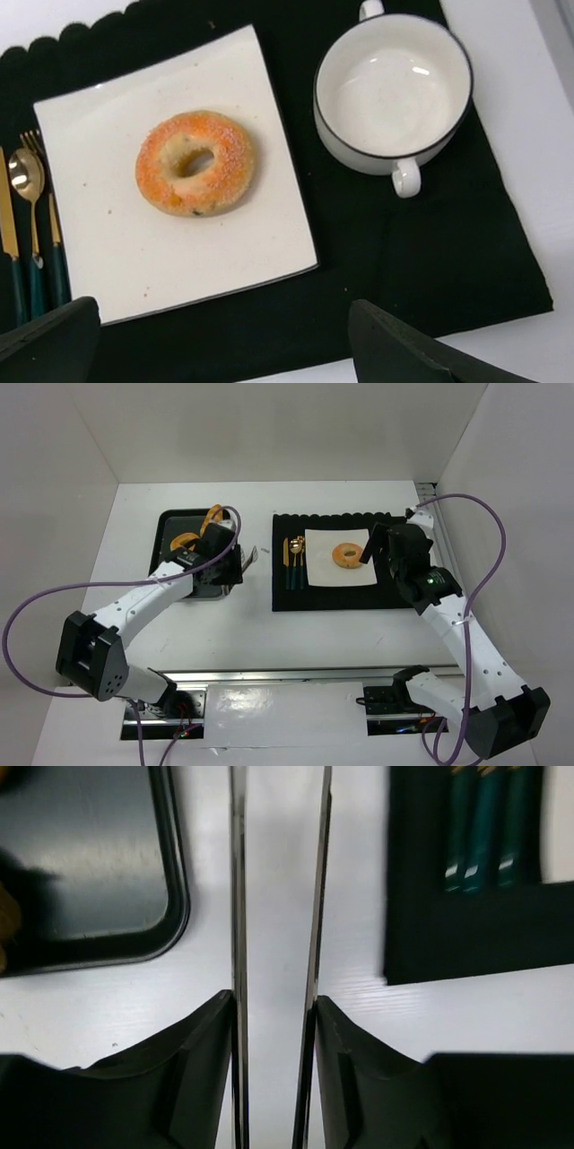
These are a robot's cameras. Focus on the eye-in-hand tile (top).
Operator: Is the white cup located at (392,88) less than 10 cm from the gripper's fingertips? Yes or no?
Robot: No.
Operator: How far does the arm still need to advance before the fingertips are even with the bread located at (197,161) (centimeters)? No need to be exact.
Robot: 20 cm.
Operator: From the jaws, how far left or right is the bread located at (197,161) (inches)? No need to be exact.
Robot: Left: 1 in.
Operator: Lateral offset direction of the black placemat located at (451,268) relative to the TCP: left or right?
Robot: Right.
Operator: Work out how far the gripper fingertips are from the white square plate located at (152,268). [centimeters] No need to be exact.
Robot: 23 cm.
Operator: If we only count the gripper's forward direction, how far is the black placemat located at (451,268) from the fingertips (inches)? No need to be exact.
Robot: 5 in.
